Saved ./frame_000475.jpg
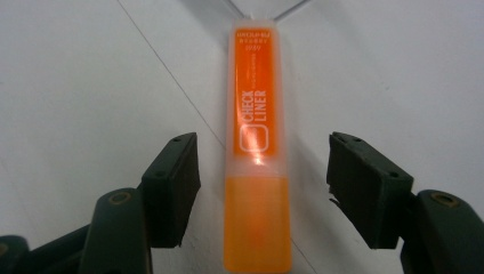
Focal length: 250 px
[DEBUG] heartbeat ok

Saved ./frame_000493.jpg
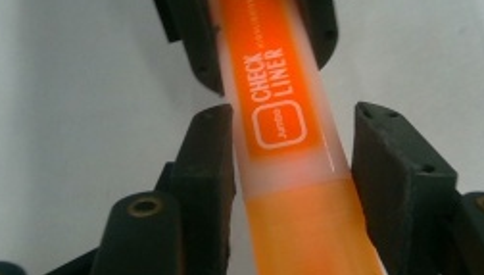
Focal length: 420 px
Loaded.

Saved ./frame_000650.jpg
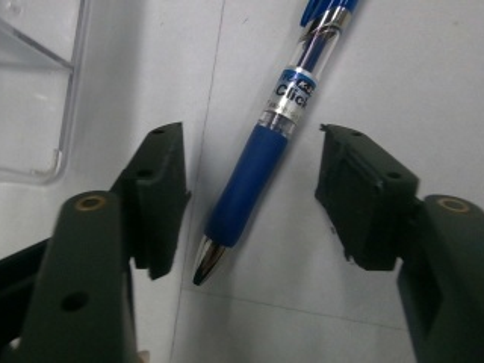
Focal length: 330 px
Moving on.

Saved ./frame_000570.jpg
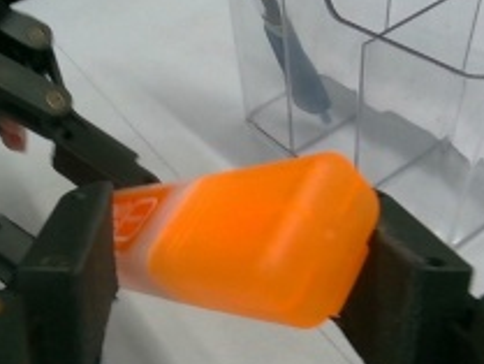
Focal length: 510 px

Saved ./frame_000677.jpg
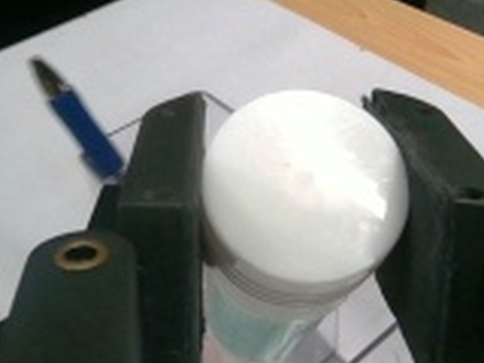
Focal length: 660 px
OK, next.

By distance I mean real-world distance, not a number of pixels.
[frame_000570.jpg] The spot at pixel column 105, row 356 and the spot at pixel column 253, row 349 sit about 58 mm from each other.
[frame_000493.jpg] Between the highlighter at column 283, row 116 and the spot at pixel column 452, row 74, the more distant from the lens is the spot at pixel column 452, row 74.
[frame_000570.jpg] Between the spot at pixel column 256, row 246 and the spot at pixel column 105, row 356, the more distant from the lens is the spot at pixel column 105, row 356.
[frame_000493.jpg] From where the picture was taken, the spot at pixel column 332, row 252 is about 75 mm away.
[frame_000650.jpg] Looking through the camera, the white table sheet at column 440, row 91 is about 106 mm away.
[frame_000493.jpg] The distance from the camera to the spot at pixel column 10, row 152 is 148 mm.
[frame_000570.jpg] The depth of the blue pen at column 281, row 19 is 203 mm.
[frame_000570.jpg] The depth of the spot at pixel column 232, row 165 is 258 mm.
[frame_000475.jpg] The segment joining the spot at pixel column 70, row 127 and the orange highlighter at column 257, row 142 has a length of 96 mm.
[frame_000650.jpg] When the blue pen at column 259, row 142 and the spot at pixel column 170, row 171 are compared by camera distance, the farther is the blue pen at column 259, row 142.
